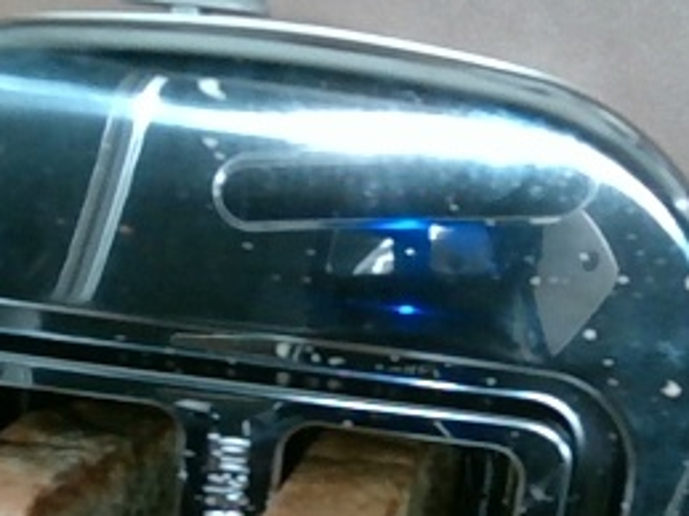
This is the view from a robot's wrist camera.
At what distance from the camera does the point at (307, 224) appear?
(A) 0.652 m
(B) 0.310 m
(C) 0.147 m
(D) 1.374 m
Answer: (C) 0.147 m
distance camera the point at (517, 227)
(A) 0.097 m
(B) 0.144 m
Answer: (B) 0.144 m
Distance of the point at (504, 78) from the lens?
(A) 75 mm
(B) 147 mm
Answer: (B) 147 mm
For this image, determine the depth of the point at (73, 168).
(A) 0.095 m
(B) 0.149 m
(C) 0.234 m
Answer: (B) 0.149 m
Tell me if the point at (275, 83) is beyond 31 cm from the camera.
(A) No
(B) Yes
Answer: (A) No
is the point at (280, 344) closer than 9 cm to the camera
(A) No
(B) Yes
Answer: (A) No
